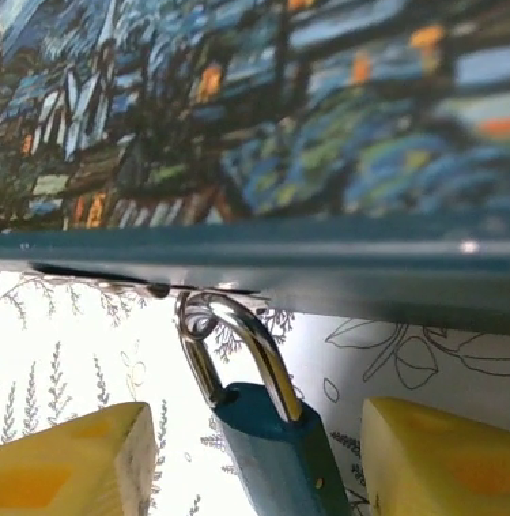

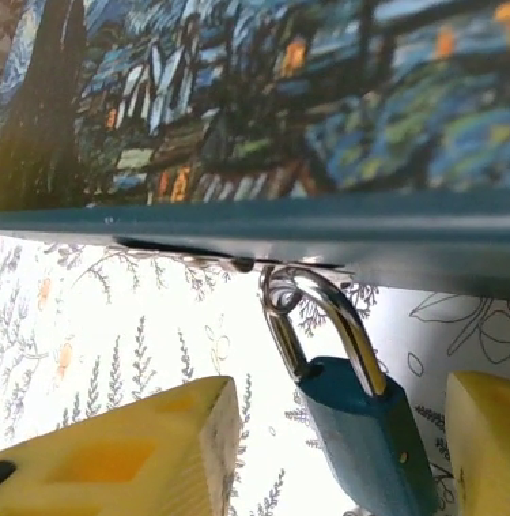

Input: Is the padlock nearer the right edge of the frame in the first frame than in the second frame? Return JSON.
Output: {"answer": "no"}
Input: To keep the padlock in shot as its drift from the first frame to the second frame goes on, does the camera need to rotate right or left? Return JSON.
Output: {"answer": "right"}
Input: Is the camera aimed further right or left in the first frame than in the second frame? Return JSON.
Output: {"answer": "right"}
